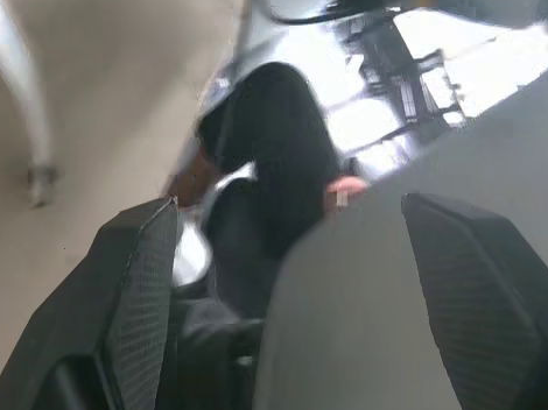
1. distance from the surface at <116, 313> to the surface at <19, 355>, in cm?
The segment joining the surface at <116, 313> and the surface at <19, 355> has a length of 1.3 cm.
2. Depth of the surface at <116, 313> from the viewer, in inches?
In this image, the depth of the surface at <116, 313> is roughly 2.5 in.
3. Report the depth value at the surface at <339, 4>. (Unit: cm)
The distance from the camera to the surface at <339, 4> is 31.1 cm.
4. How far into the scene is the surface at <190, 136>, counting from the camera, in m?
The camera sees the surface at <190, 136> at a depth of 0.253 m.
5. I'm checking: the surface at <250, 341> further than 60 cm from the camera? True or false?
false
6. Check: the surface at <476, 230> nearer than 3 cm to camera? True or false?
false
